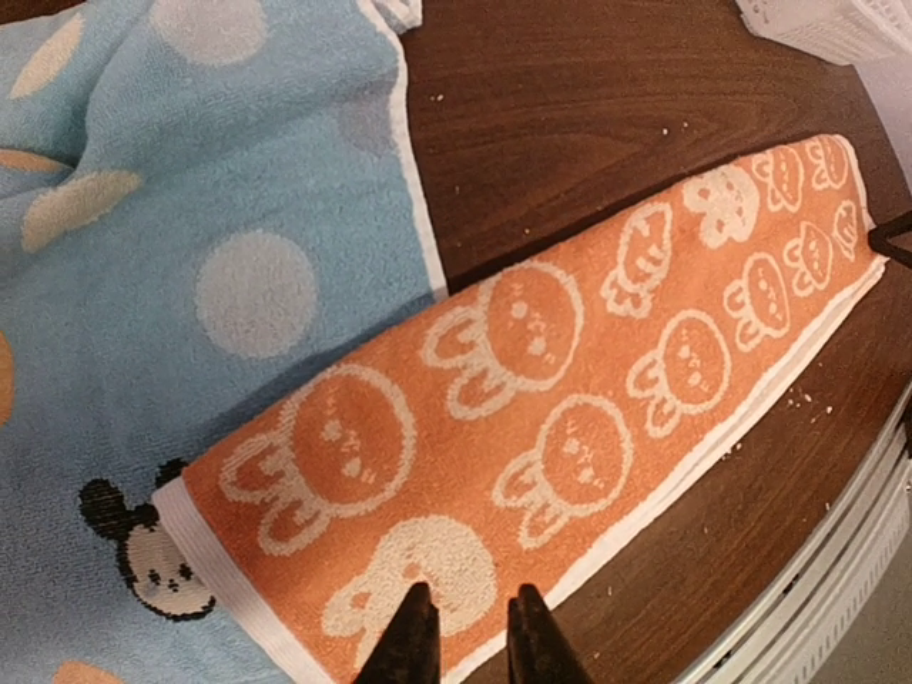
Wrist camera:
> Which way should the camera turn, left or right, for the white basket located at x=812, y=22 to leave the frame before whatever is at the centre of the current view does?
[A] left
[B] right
A
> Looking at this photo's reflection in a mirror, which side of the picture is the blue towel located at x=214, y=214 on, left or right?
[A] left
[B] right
B
